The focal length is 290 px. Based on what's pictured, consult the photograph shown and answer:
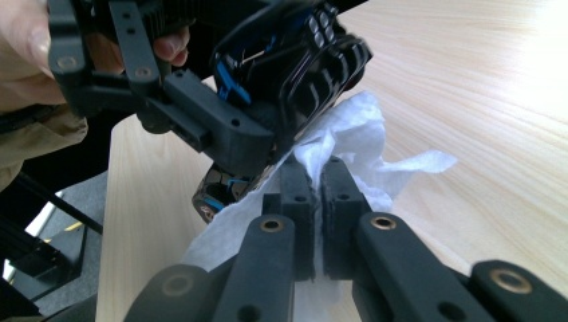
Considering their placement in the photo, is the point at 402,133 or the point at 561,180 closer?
the point at 561,180

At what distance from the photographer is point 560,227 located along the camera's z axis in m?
0.166

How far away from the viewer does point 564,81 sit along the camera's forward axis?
24.8 centimetres

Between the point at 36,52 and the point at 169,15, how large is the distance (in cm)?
5.9

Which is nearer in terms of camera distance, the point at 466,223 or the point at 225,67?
the point at 225,67

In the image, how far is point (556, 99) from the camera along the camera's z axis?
0.772ft

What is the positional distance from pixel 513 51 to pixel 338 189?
335mm

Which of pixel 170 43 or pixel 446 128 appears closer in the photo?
pixel 170 43

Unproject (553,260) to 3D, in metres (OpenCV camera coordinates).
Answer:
(0.145, 0.054, 0.155)

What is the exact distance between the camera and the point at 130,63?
96mm

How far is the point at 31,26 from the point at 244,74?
0.085 metres

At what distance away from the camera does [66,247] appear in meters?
1.309

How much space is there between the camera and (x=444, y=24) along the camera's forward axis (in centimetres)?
38.6

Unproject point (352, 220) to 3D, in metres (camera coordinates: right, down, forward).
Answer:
(0.018, 0.016, 0.076)

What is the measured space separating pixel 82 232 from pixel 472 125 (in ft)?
5.269

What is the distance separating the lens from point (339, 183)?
0.280ft

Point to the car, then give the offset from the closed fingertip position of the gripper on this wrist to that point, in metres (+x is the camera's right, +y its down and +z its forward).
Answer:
(295,61), offset (-0.005, -0.038, -0.020)

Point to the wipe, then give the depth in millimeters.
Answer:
(362,144), 119 millimeters

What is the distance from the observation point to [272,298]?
1.89 inches
